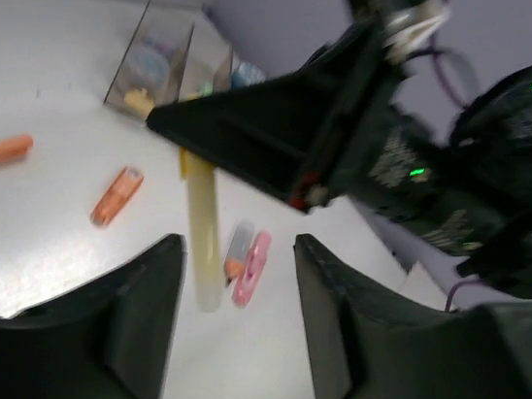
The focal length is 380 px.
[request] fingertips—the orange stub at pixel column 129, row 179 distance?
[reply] 318 millimetres
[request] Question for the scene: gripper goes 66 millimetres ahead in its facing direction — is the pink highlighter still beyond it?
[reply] yes
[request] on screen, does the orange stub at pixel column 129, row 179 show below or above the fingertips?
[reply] above
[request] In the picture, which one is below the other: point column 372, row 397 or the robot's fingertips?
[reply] point column 372, row 397
